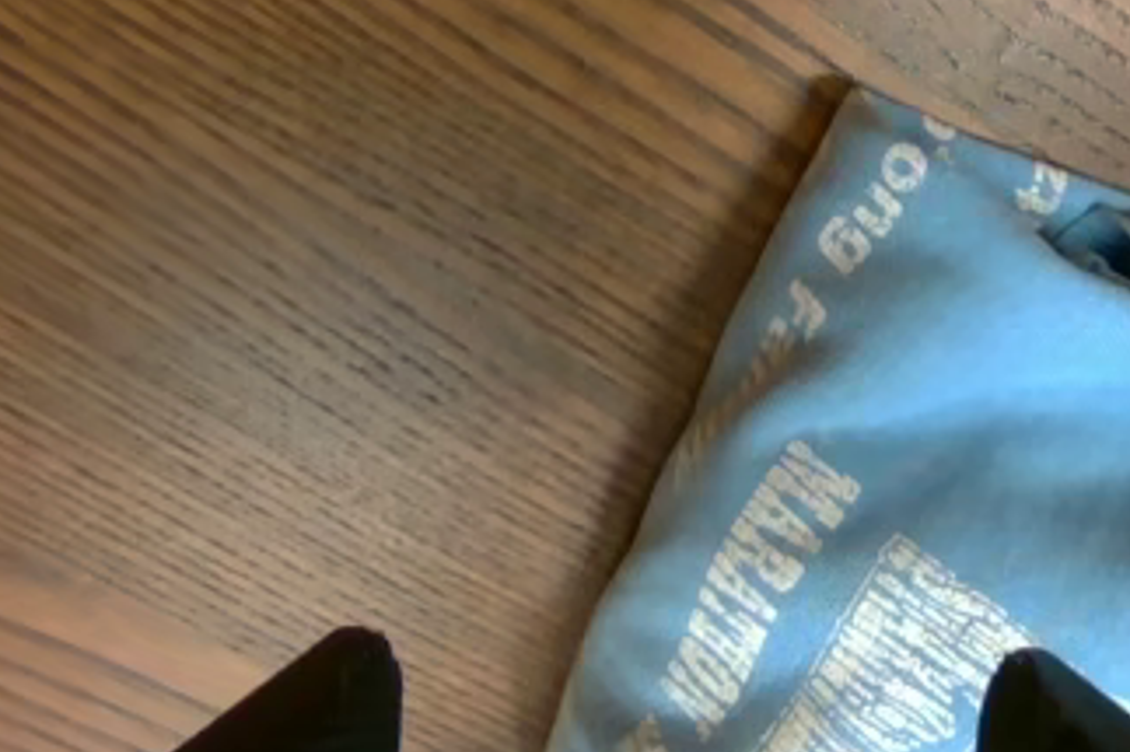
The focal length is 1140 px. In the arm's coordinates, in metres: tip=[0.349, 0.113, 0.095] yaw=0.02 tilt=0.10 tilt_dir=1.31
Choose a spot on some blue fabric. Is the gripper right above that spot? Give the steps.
Blue fabric: pixel (1072, 438)
Going straight down, the gripper lands at: (678, 277)
Gap right in the picture ≈ 0.067 m
Gap up in the picture ≈ -0.025 m
Picture right, in the arm's axes = (cos(yaw), sin(yaw)) = (cos(0.02), sin(0.02)) = (1.000, 0.020)
Picture up, in the arm's axes = (-sin(yaw), cos(yaw)) = (-0.020, 1.000)
Move = gap right × picture right + gap up × picture up = 0.067 × (1.000, 0.020) + (-0.025) × (-0.020, 1.000) = (0.068, -0.024) m
New position = tip + move = (0.349, 0.113) + (0.068, -0.024) = (0.417, 0.089) m
Distance to move = √(0.068² + (-0.024)²) = 0.072 m
Lined up (within 0.02 m)? 0.072 ≥ 0.02, so no
